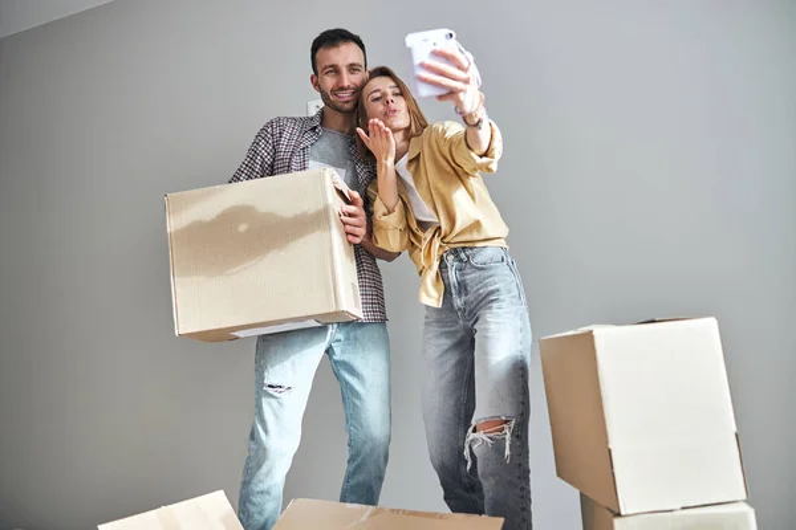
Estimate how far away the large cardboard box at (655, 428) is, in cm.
91.0
